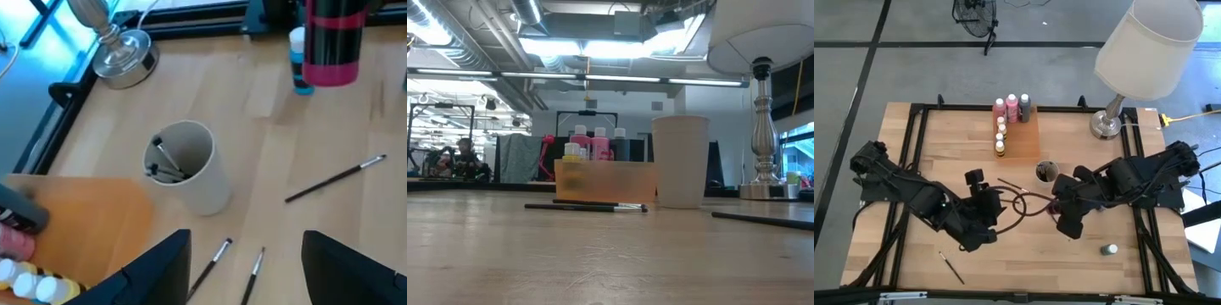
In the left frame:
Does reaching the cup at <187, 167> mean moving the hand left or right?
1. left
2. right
1
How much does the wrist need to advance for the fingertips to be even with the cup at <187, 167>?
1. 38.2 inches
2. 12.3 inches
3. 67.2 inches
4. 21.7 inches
2
